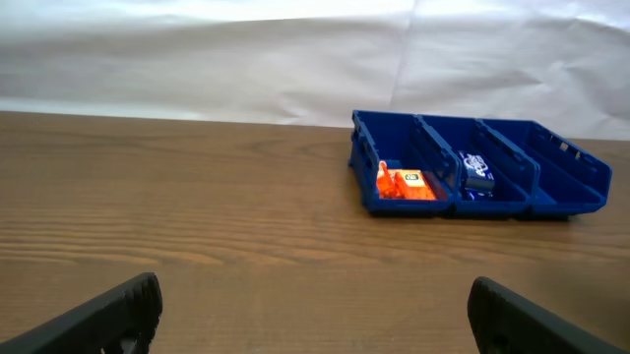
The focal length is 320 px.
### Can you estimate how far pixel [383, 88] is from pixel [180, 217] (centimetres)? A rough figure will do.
41 cm.

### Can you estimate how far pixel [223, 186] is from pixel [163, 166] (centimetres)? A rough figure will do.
10 cm.

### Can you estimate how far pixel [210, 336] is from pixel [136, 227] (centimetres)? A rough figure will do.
16 cm.

